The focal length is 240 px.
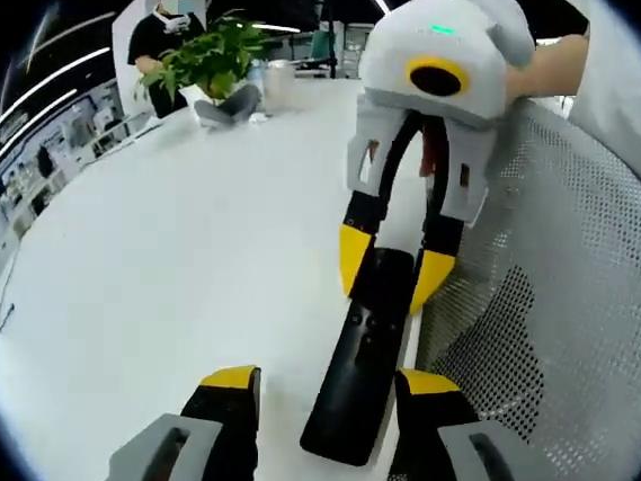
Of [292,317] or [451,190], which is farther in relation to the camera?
[292,317]

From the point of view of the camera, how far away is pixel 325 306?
0.538ft

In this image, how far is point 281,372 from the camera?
130 millimetres

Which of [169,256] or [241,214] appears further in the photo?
[241,214]

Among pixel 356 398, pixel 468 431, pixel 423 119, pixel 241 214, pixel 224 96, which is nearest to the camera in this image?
pixel 468 431

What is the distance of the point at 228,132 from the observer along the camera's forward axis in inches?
18.48

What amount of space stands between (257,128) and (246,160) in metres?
0.169

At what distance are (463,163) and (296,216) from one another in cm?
16.2

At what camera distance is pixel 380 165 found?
133mm

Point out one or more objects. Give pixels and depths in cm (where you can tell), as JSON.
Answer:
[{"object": "person", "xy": [168, 27]}, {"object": "white table", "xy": [151, 299], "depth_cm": 16.8}, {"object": "potted plant", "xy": [214, 61]}, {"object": "remote", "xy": [363, 366], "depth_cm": 11.7}]

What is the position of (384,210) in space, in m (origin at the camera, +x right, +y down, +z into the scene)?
(0.039, -0.019, 0.141)

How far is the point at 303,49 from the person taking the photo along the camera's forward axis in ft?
13.893

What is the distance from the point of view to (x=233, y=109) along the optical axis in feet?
1.705

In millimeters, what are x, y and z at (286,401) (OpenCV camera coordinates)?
(-21, 94, 116)

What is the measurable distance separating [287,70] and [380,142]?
19.98 inches

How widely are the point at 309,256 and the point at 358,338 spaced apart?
88 millimetres

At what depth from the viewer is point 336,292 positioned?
173 mm

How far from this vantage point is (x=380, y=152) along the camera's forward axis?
132mm
